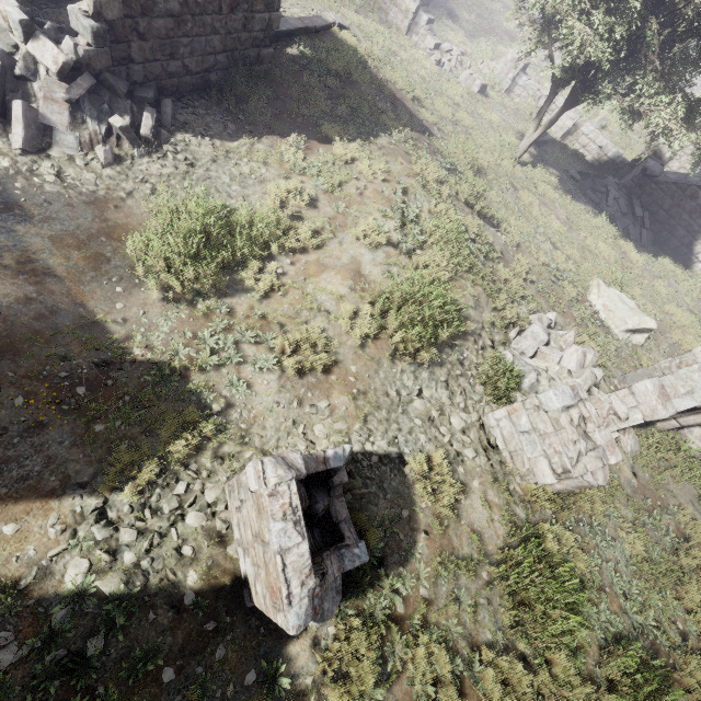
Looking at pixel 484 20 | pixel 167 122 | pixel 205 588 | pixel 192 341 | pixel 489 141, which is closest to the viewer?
pixel 205 588

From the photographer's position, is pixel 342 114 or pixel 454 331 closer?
pixel 454 331

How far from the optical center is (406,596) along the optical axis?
4.48 meters

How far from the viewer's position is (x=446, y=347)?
6.85 metres

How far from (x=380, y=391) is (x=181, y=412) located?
10.2ft

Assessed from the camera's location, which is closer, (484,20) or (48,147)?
(48,147)

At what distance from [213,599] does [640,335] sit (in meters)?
13.5

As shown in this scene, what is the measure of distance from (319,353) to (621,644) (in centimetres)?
597

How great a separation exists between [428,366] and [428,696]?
4.49 m

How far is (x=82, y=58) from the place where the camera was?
652 centimetres

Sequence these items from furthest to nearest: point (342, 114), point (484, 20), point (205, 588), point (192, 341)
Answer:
point (484, 20), point (342, 114), point (192, 341), point (205, 588)

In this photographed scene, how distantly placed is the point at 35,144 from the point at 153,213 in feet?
8.25

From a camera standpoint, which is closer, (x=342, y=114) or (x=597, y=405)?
(x=597, y=405)

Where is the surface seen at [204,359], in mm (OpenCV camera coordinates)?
(-2268, 144, 5438)

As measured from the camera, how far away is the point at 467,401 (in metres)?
6.62

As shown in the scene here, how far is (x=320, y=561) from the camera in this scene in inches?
140

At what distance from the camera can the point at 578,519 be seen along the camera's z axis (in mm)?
6215

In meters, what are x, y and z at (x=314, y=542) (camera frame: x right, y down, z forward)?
(-0.41, 2.20, 4.02)

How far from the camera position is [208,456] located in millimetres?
4648

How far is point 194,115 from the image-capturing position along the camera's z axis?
8625mm

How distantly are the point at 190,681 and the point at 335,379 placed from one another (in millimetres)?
3875

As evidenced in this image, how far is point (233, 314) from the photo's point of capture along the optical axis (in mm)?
6117

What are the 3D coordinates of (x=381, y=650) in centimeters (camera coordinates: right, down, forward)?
(35, 337, 395)
